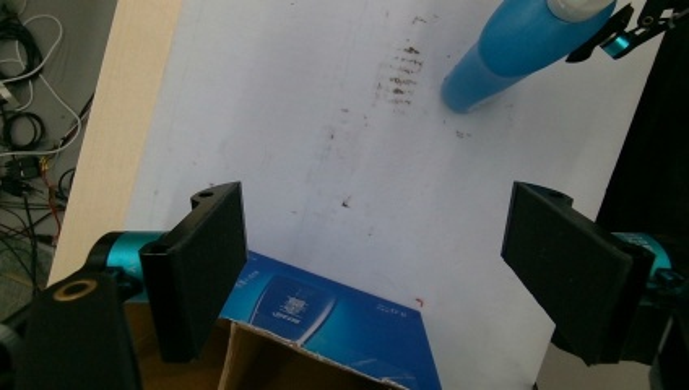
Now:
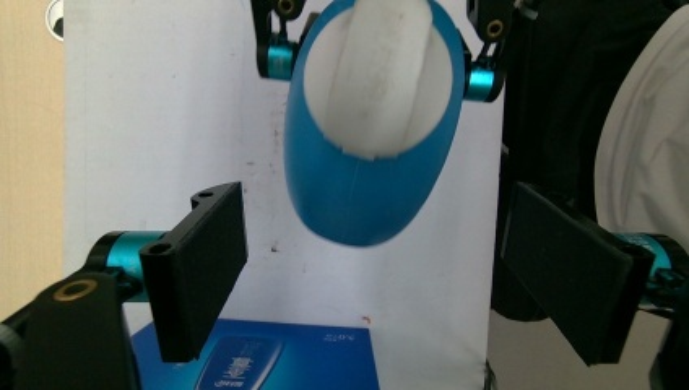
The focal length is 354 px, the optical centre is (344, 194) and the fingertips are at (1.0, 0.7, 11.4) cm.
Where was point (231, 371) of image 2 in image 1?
[287, 307]
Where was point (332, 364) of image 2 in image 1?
[386, 332]
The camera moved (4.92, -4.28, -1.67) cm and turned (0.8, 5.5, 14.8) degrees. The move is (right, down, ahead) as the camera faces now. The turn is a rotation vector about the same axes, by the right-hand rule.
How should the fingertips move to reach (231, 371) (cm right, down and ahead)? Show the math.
In image 1: (287, 307)
Lens distortion: small
Corrected for the turn = (287, 307) rotated by (-0.8, -5.5, -14.8) degrees = (284, 330)
Disparity in x = 284 - 231 = 53 px
Pixels from centre = 284 - 344 = -60 px
Depth = (focal length * move right - pixels from centre * move ahead) / disparity = (354 * 4.92 - (-60) * (-1.67)) / 53 = (1741.68 - 100.2) / 53 = 1641.48 / 53 = 31.0 cm
Right of the camera = (x - centre x) * depth / focal length = (231 - 344) * 31.0 / 354 = -9.9 cm
Down from the camera = (y - centre y) * depth / focal length = (371 - 194) * 31.0 / 354 = 15.5 cm
From the fingertips = (right, down, depth) - fingertips = (-9.9, 15.5, 31.0) - (1.0, 0.7, 11.4) = (-10.9, 14.8, 19.6) cm
Would the fingertips close on that exact spot? no
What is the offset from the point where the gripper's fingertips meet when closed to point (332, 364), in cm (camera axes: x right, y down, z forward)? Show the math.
In image 1: (386, 332)
Lens distortion: small
Corrected for the turn = (386, 332) rotated by (-0.8, -5.5, -14.8) degrees = (387, 325)
Disparity in x = 387 - 332 = 55 px
Pixels from centre = 387 - 344 = 43 px
Depth = (focal length * move right - pixels from centre * move ahead) / disparity = (354 * 4.92 - 43 * (-1.67)) / 55 = (1741.68 - (-71.81)) / 55 = 1813.49 / 55 = 33.0 cm
Right of the camera = (x - centre x) * depth / focal length = (332 - 344) * 33.0 / 354 = -1.1 cm
Down from the camera = (y - centre y) * depth / focal length = (364 - 194) * 33.0 / 354 = 15.8 cm
From the fingertips = (right, down, depth) - fingertips = (-1.1, 15.8, 33.0) - (1.0, 0.7, 11.4) = (-2.1, 15.1, 21.6) cm
Would the fingertips close on that exact spot? no
